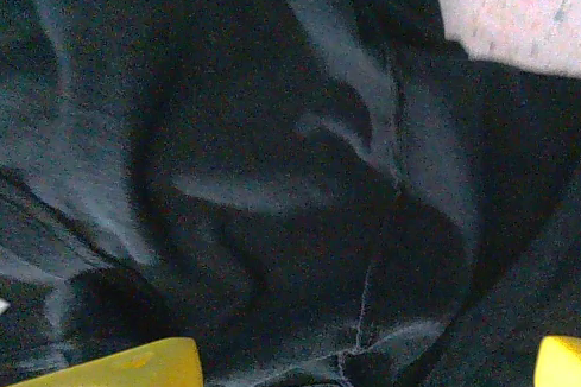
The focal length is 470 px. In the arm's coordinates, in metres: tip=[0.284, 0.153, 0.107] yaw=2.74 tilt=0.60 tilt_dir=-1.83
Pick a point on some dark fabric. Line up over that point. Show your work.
Dark fabric: pixel (335, 162)
Spot straight below the gripper: (389, 307)
Offset right in the image ≈ -0.021 m
Offset up in the image ≈ 0.059 m
Image right, in the arm's axes = (cos(yaw), sin(yaw)) = (cos(2.74), sin(2.74)) = (-0.920, 0.391)
Image up, in the arm's axes = (-sin(yaw), cos(yaw)) = (-0.391, -0.920)
Move = offset right · image right + offset up · image up = -0.021 · (-0.920, 0.391) + 0.059 · (-0.391, -0.920) = (-0.004, -0.062) m
Goal = tip + move = (0.284, 0.153) + (-0.004, -0.062) = (0.280, 0.091) m
Length of the move = √((-0.004)² + (-0.062)²) = 0.062 m
Lined up before moving (within 0.02 m)? 0.062 ≥ 0.02, so no
